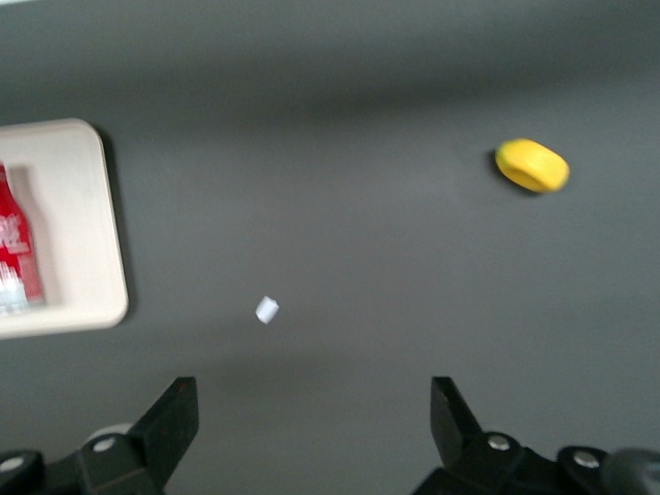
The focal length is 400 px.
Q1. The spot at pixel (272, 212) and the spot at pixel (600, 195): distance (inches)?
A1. 17 in

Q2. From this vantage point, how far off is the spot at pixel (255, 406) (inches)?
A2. 21 in

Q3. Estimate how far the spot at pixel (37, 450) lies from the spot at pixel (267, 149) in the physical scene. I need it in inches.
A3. 21 in

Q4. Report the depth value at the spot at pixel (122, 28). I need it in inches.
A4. 20 in

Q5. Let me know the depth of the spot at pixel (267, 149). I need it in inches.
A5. 20 in

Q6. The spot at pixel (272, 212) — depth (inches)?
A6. 20 in

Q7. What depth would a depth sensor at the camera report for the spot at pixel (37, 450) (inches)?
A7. 22 in

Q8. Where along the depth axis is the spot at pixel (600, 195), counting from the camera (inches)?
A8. 20 in

